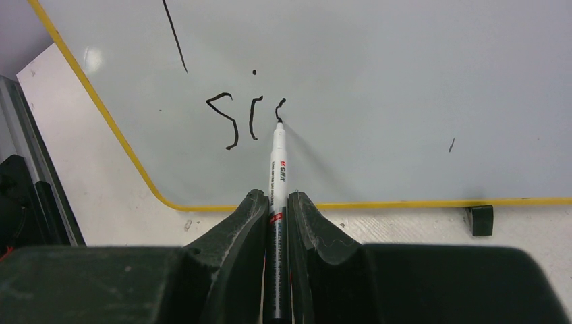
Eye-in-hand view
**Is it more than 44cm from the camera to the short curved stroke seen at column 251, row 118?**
Nope

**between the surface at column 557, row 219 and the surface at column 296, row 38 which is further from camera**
The surface at column 557, row 219

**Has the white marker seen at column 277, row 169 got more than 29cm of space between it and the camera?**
Nope

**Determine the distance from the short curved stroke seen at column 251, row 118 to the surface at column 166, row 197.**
Approximately 12.6cm

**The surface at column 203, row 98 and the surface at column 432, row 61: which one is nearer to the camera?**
The surface at column 432, row 61

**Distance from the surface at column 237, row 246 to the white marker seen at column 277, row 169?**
Approximately 8.6cm

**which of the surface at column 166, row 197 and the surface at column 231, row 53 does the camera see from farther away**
The surface at column 166, row 197

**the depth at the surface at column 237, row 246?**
Approximately 7.6cm

